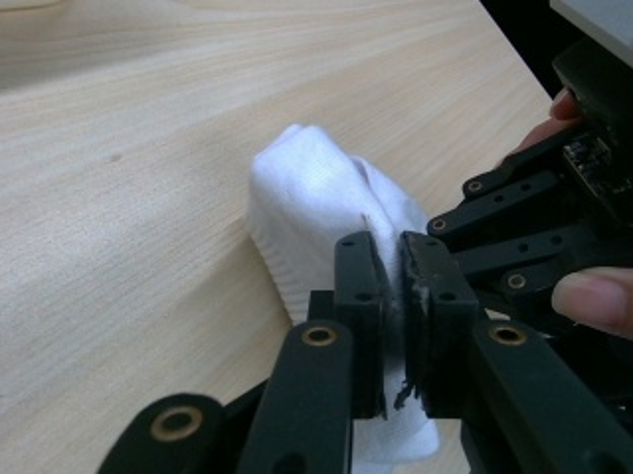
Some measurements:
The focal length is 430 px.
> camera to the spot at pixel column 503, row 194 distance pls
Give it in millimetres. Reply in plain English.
The camera sees the spot at pixel column 503, row 194 at a depth of 151 millimetres.
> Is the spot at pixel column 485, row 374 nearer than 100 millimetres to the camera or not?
Yes.
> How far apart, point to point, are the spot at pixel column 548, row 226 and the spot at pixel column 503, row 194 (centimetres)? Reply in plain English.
Going straight from the spot at pixel column 548, row 226 to the spot at pixel column 503, row 194 covers 2.0 centimetres.
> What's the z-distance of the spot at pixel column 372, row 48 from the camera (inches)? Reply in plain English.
In camera coordinates, the spot at pixel column 372, row 48 has a depth of 10.9 inches.
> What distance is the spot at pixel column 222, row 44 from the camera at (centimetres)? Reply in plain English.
Looking through the camera, the spot at pixel column 222, row 44 is about 20.8 centimetres away.
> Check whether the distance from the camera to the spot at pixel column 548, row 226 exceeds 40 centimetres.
No.
